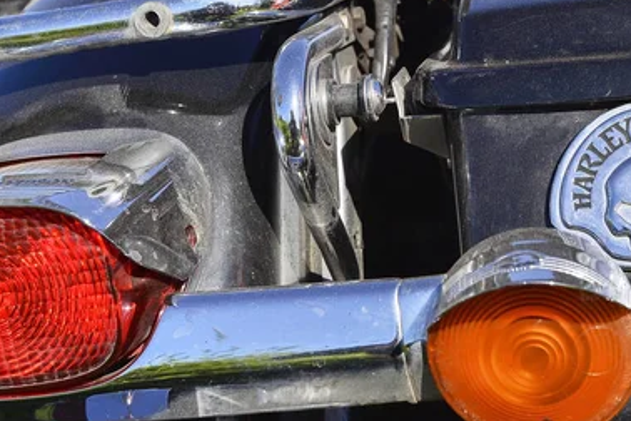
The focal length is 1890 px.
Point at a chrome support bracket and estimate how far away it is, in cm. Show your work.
Location: (312, 134)
Opposite edges: (302, 30), (336, 278)
Size in pixels = √((336 - 302)² + (278 - 30)²) = 250 px
Real size ≈ 11.1 cm
Depth = focal length × real size / size in pixels = 1890 × 11.1 / 250 = 83.9 cm
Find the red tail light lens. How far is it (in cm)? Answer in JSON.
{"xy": [5, 299], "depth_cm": 77.7}
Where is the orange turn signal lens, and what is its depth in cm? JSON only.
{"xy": [538, 361], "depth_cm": 75.1}
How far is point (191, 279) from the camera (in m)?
0.840
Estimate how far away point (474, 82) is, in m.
0.817
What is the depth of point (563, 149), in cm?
81.2
